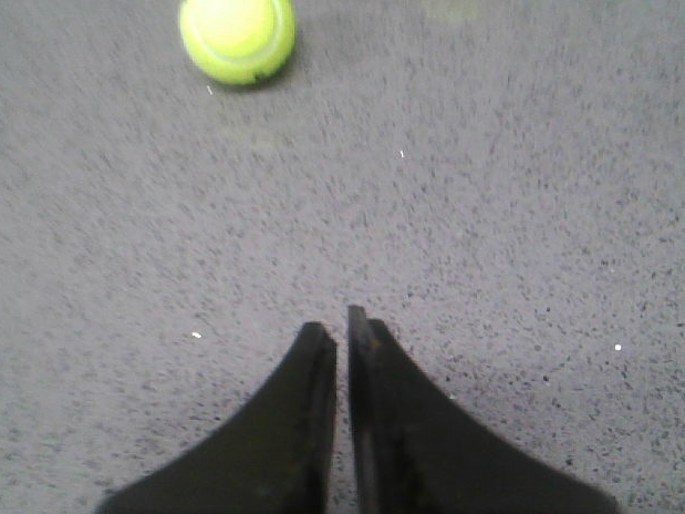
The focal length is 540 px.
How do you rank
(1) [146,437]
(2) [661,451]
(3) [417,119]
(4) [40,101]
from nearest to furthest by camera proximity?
(2) [661,451] → (1) [146,437] → (3) [417,119] → (4) [40,101]

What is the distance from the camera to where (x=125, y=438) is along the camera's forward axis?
24.4cm

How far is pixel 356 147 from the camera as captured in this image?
0.312 meters

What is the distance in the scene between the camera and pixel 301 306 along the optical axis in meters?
0.266

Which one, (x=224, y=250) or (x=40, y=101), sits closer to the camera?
(x=224, y=250)

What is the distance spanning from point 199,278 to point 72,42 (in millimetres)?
233

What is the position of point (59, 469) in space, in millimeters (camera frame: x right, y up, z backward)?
(-123, -91, -241)

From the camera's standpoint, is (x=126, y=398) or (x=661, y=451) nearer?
(x=661, y=451)

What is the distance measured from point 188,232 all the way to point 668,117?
0.887 feet

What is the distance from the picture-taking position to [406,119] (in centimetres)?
31.9

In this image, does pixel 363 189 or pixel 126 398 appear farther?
pixel 363 189

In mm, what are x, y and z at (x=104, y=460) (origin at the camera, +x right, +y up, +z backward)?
(-103, -88, -240)

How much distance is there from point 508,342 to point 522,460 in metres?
0.185

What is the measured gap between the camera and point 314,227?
288 millimetres

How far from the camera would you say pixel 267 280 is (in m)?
0.275

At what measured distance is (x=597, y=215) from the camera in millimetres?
273

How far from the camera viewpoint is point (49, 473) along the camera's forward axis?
24.0 centimetres

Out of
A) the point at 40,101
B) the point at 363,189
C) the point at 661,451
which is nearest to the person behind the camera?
the point at 661,451

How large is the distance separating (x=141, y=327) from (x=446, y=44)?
0.823ft

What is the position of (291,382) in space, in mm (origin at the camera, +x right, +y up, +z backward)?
(-8, -21, -91)

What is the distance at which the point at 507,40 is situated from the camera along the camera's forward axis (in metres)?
0.342

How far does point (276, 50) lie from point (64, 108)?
0.489ft

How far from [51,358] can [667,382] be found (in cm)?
27.9
